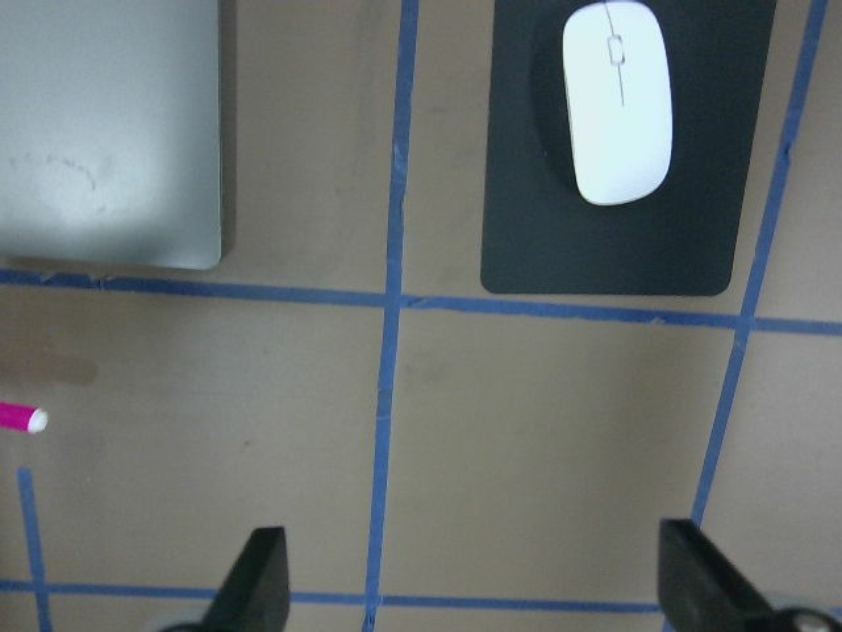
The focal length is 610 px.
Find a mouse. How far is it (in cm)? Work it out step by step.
Pixel: (619, 91)
Edge pixels: (568, 107), (671, 96)
Size in the image = √((671 − 568)² + (107 − 96)²) = 104 px
Real size ≈ 5.9 cm
Distance from the camera = focal length × real size / size in the image = 610 × 5.9 / 104 = 34.6 cm
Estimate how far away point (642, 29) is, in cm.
33.8
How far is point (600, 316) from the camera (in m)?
0.41
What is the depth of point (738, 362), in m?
0.42
